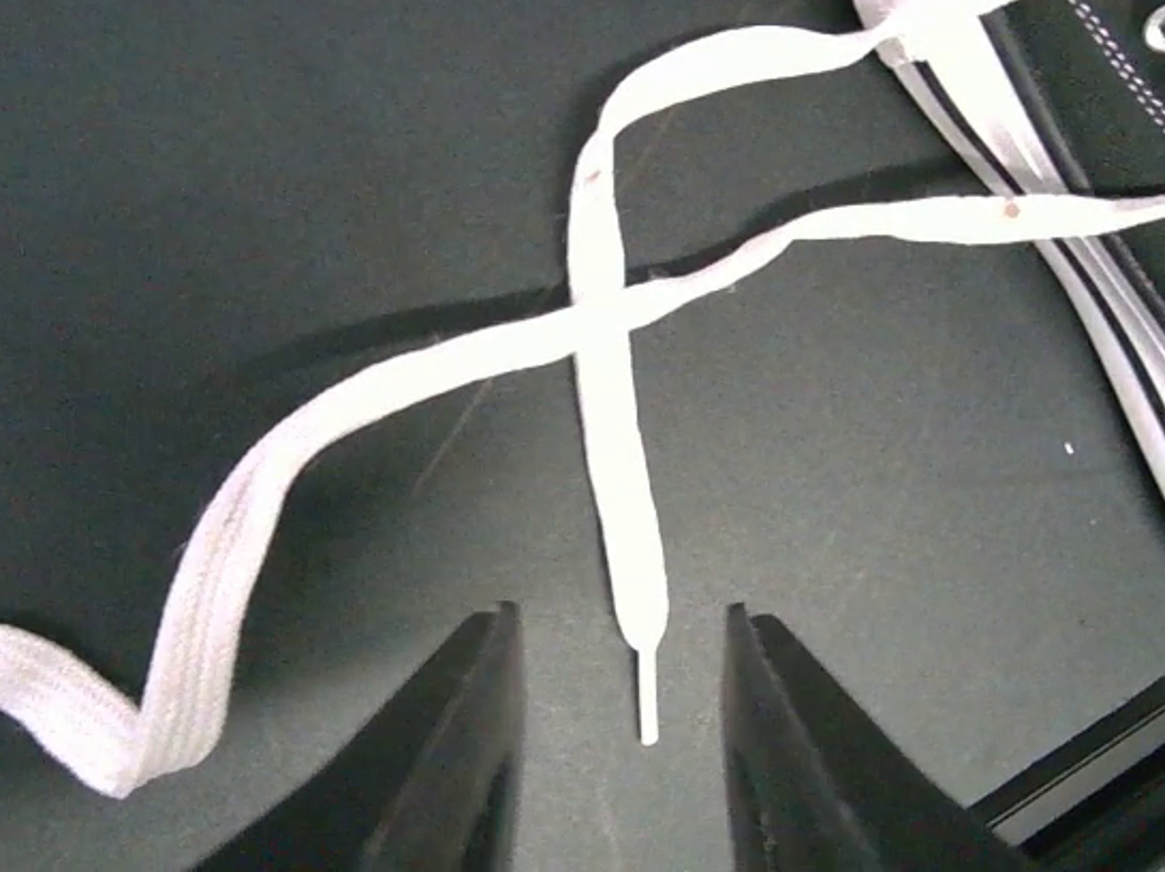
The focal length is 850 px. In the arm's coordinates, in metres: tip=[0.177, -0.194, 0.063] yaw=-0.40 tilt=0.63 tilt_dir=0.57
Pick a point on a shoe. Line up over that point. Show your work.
Shoe: at (1144, 75)
Where the gripper would land: (501, 573)
Error right in the picture ≈ 0.113 m
Error up in the picture ≈ 0.093 m
Picture right, in the arm's axes = (cos(yaw), sin(yaw)) = (cos(-0.40), sin(-0.40)) = (0.921, -0.389)
Picture up, in the arm's axes = (-sin(yaw), cos(yaw)) = (0.389, 0.921)
Move = error right · picture right + error up · picture up = 0.113 · (0.921, -0.389) + 0.093 · (0.389, 0.921) = (0.140, 0.042) m
Target = tip + move = (0.177, -0.194) + (0.140, 0.042) = (0.317, -0.152) m
Distance to move = √(0.140² + 0.042²) = 0.146 m
Lined up before moving (within 0.02 m)? 0.146 ≥ 0.02, so no
